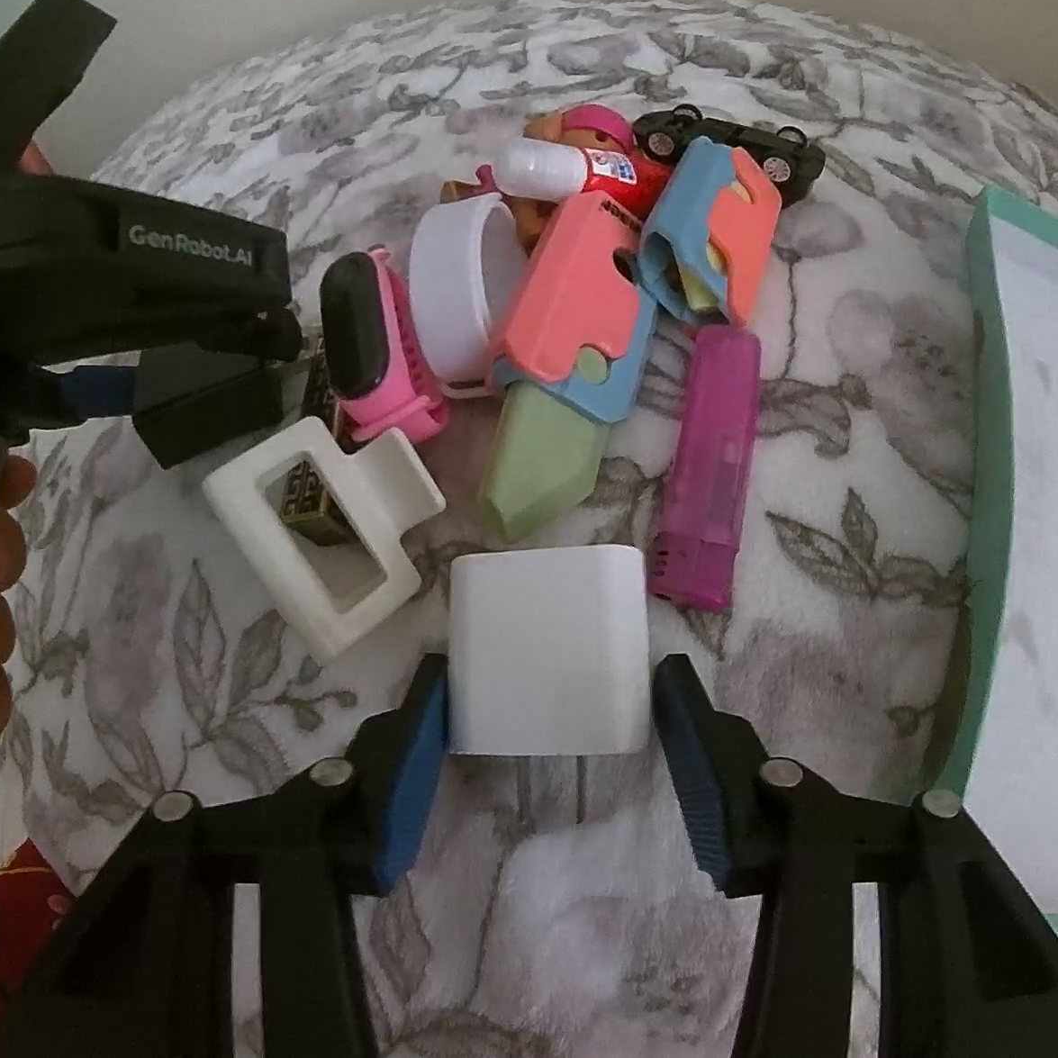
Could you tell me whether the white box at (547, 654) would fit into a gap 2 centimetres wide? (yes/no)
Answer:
no
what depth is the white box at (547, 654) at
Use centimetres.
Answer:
~10.6 centimetres
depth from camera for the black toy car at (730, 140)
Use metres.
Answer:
~0.163 metres
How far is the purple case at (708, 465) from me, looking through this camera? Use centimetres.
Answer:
~13.2 centimetres
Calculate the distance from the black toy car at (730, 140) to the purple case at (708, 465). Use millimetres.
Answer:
~134 millimetres
